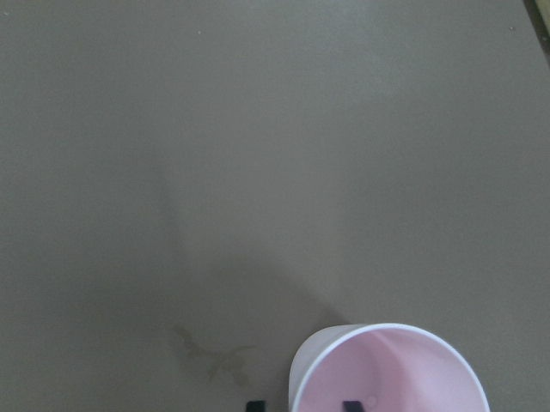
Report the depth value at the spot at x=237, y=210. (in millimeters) It's roughly 238 mm from the lens.
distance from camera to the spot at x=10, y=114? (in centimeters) The spot at x=10, y=114 sits about 24 cm away.
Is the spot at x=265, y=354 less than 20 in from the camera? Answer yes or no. yes
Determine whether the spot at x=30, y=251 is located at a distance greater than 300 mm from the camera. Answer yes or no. no
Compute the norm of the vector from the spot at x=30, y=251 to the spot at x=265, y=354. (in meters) 0.14 m or so.
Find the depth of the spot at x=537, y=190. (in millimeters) The spot at x=537, y=190 sits about 258 mm away.
